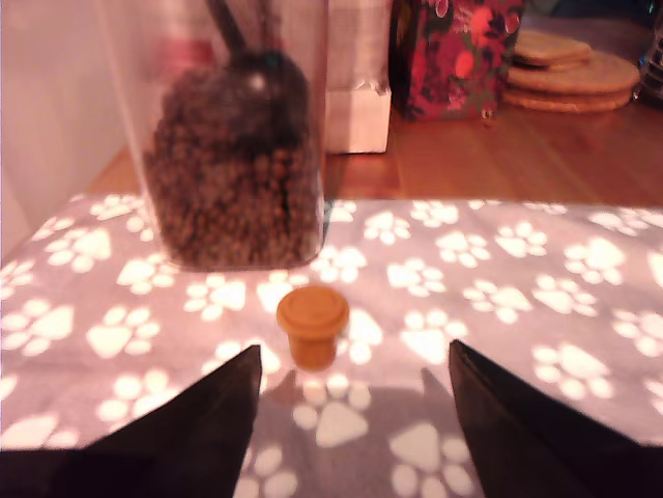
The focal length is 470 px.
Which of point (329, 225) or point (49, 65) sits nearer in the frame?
point (329, 225)

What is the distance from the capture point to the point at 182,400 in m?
0.095

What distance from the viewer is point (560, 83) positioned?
1.511 ft

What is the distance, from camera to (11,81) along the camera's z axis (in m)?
0.477

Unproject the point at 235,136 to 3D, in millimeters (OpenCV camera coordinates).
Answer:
(-46, -55, 219)

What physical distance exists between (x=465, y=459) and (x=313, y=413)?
0.198 feet

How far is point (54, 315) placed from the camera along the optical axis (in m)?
0.231

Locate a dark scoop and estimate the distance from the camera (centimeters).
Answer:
[263, 74], 20.5 centimeters

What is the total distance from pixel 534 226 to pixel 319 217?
0.140 m

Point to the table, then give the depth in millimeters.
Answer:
(538, 279), 260 millimeters

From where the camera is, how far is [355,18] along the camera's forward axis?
334mm

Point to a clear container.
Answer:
(233,156)

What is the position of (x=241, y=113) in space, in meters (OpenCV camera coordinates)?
(-0.042, -0.063, 0.213)

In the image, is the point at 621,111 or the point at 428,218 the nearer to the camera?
the point at 428,218

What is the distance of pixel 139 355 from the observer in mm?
213

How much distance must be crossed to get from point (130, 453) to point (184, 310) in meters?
0.167

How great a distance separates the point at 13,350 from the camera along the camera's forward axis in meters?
0.213

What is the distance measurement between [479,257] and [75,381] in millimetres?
216

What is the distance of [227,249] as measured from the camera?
0.254m

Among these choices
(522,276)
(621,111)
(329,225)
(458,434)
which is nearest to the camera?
(458,434)
